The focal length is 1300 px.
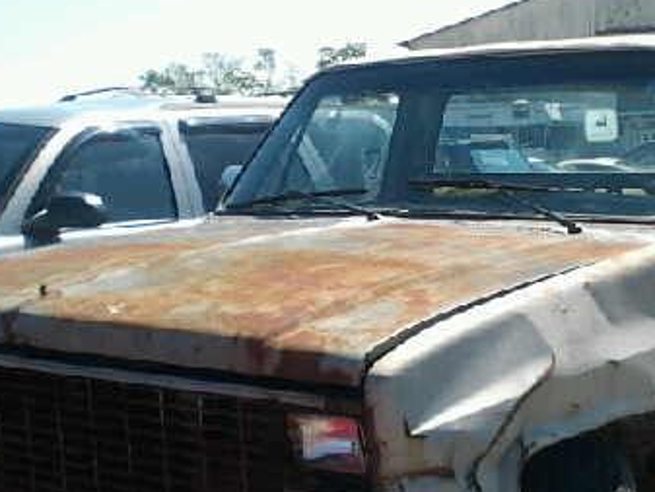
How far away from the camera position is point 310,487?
266cm

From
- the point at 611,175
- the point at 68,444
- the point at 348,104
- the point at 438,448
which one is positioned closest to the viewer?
the point at 438,448

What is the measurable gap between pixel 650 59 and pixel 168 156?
3.02 m

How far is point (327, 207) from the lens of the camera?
4369mm

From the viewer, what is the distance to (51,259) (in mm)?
3757

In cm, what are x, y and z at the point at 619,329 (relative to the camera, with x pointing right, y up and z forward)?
(70, -20, 310)

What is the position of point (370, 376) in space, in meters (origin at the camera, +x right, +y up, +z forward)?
(0.08, -0.25, 2.51)

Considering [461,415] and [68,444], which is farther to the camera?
[68,444]

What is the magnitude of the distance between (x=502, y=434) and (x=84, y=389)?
962mm

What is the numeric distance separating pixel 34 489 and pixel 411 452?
3.45 ft

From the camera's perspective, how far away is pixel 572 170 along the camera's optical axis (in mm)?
4093

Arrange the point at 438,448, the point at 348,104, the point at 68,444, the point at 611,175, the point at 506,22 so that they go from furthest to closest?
the point at 506,22 > the point at 348,104 > the point at 611,175 > the point at 68,444 > the point at 438,448

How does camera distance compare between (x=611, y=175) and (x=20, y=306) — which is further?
(x=611, y=175)

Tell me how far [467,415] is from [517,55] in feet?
6.86

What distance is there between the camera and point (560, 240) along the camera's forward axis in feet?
11.8

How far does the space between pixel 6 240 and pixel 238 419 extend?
10.6 feet

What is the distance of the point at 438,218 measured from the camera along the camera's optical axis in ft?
13.4

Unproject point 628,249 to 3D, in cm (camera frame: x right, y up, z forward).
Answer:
(79, -1, 339)

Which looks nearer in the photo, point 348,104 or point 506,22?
point 348,104

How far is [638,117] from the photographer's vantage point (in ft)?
13.4

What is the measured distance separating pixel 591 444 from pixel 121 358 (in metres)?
1.08

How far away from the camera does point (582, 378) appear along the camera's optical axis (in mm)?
2891

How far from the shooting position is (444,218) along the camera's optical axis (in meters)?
4.07
